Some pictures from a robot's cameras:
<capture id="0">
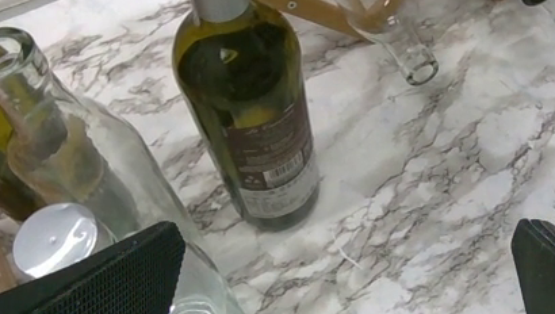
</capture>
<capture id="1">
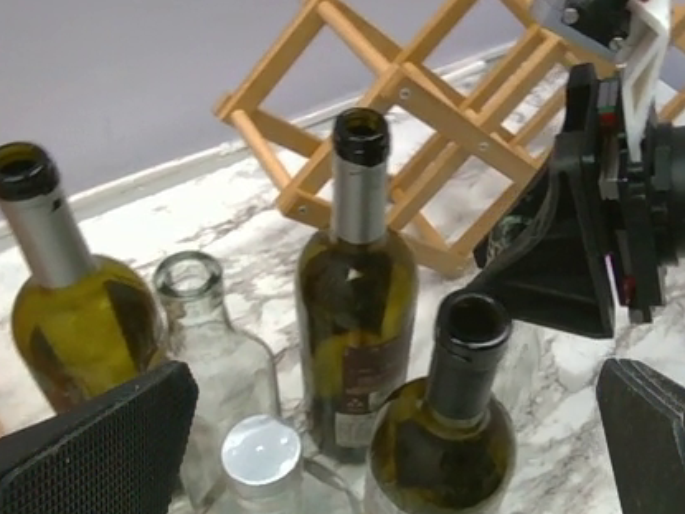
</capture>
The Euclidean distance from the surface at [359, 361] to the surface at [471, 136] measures 0.200 metres.
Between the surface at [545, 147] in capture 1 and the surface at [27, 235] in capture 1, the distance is 0.588 metres.
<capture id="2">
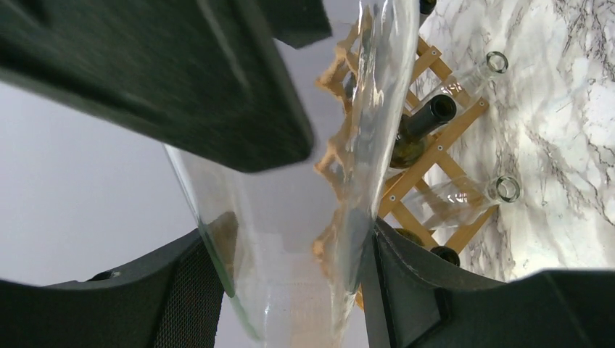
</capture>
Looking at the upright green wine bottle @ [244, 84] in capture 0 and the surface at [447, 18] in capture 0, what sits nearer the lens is the upright green wine bottle @ [244, 84] in capture 0.
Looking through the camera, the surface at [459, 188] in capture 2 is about 0.444 metres away.
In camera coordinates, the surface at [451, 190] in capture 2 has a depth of 0.455 metres.
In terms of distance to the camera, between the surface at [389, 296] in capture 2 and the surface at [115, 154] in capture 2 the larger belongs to the surface at [115, 154] in capture 2.
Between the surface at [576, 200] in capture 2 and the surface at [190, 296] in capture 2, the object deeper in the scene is the surface at [576, 200] in capture 2.
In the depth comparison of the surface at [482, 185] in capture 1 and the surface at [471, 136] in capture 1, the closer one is the surface at [471, 136] in capture 1.
